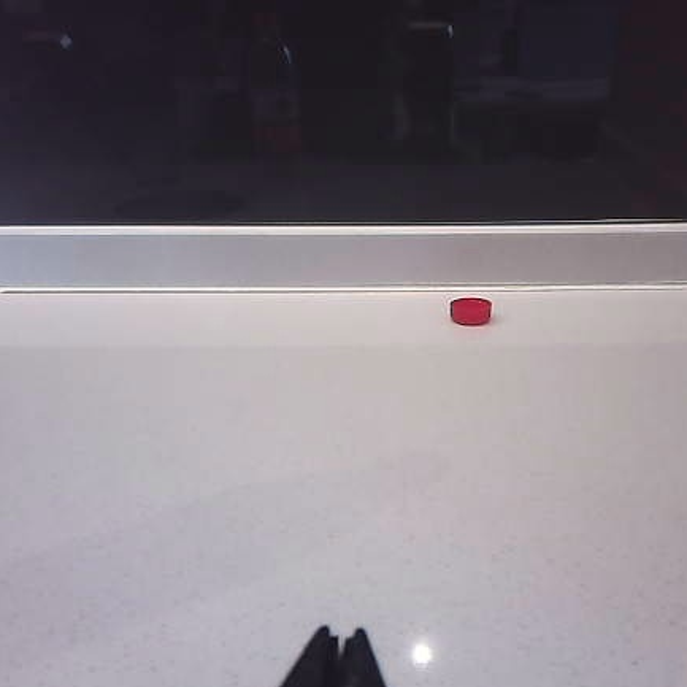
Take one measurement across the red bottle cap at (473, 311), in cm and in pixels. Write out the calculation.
Real size ≈ 3.4 cm
Edges: (449, 311), (492, 311)
Size in pixels = 492 - 449 = 43 px
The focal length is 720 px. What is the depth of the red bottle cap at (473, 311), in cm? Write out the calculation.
Distance = focal length × real size / size in pixels = 720 × 3.4 / 43 = 56.9 cm
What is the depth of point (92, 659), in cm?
25.4
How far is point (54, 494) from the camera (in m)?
0.349
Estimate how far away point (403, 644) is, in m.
0.259
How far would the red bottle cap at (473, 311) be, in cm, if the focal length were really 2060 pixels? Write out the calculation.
Distance = focal length × real size / size in pixels = 2060 × 3.4 / 43 = 162.9 cm
